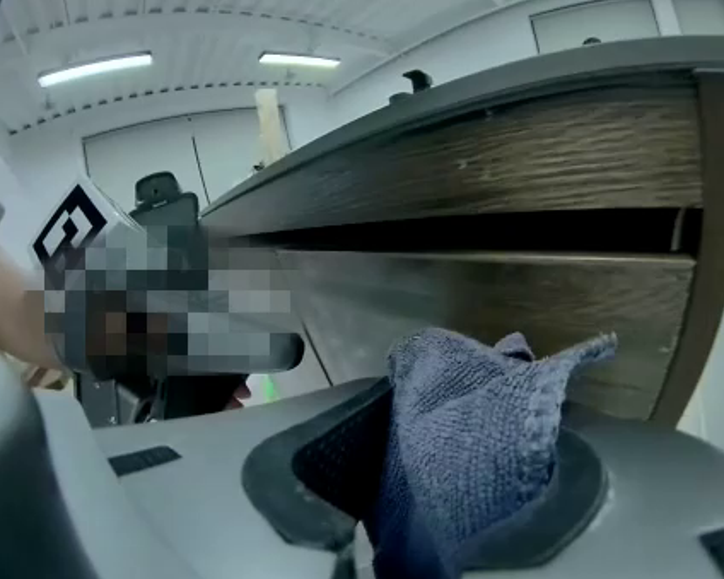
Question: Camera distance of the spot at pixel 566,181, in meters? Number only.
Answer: 0.078

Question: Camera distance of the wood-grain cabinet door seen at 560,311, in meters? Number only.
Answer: 0.108

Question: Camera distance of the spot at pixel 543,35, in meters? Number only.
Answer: 1.705

